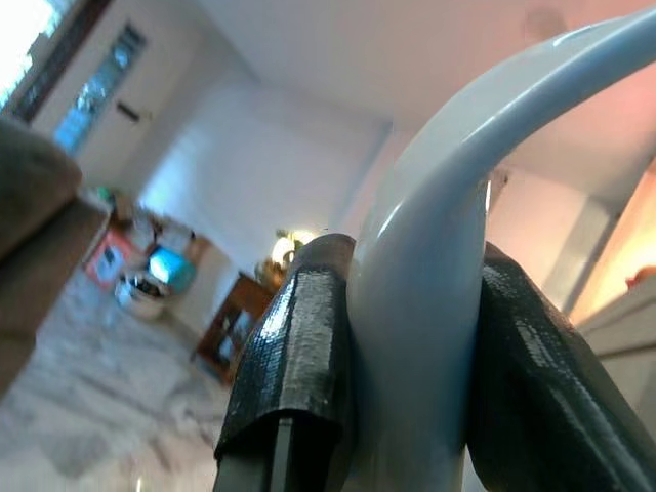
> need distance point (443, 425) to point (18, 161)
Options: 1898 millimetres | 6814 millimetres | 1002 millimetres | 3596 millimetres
1002 millimetres
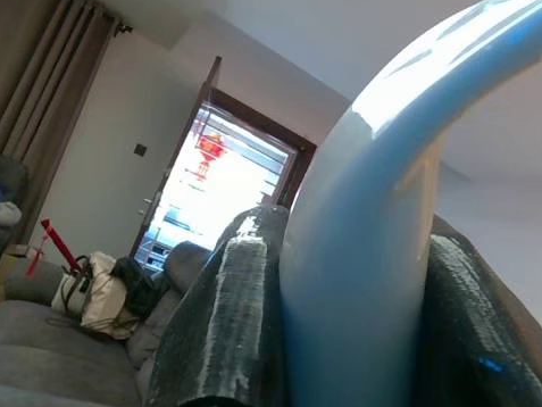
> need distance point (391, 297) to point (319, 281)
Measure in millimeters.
10 millimetres
